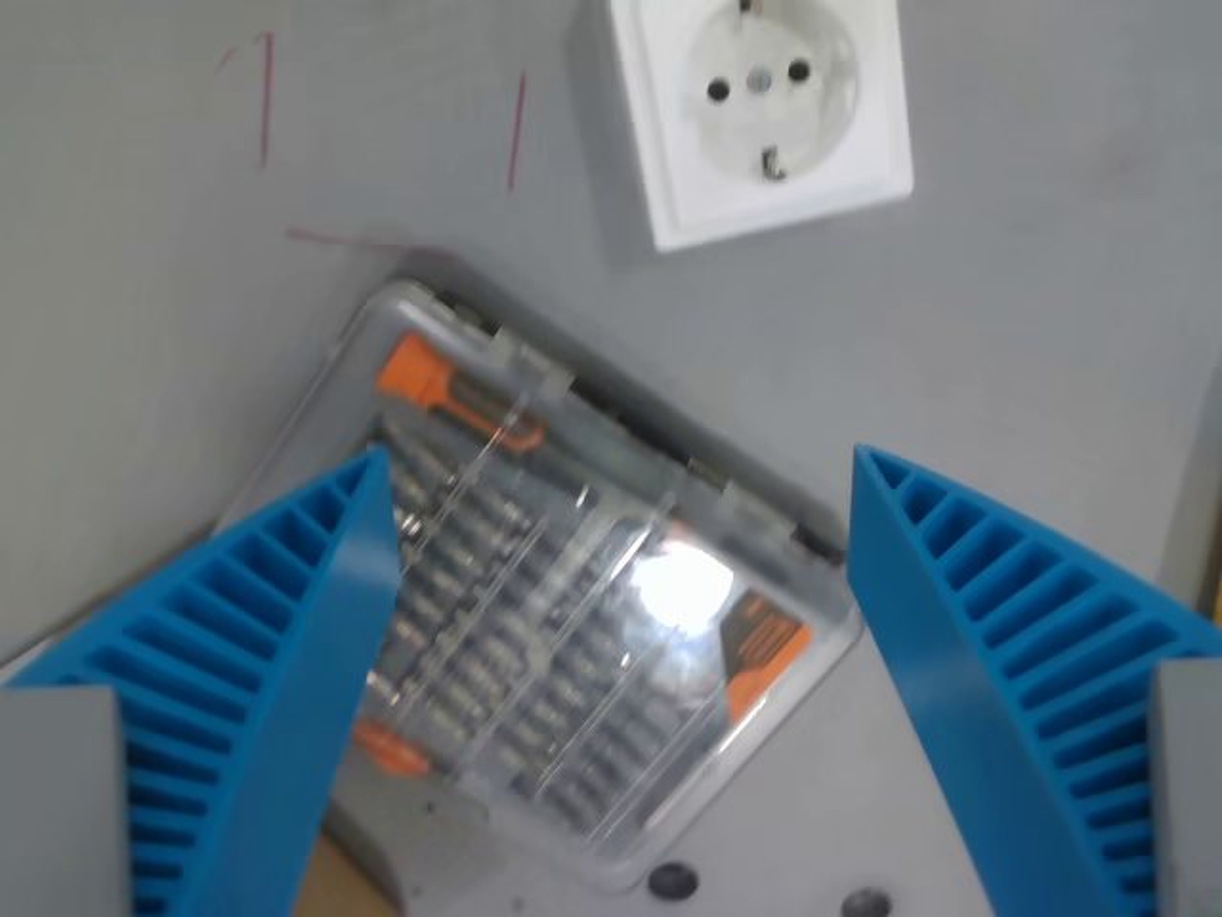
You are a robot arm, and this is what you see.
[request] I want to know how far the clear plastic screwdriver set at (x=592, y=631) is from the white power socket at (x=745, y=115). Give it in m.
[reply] 0.155 metres
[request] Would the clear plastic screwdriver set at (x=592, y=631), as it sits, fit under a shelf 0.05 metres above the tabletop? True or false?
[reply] True
